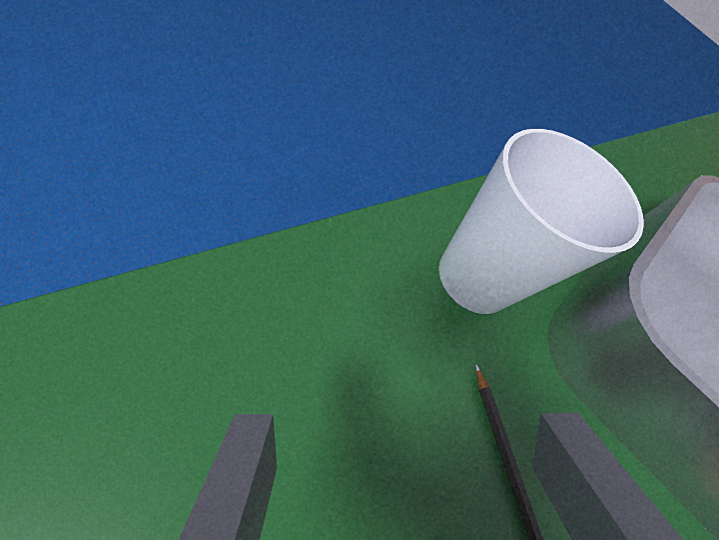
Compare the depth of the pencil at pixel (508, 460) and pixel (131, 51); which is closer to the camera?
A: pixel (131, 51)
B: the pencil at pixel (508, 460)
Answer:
B
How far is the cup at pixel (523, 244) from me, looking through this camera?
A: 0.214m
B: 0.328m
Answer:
A
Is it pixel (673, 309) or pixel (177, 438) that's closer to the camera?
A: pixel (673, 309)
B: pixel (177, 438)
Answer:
B
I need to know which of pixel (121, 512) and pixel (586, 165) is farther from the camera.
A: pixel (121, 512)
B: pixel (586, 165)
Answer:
B
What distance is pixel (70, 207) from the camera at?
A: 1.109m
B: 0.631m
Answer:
A
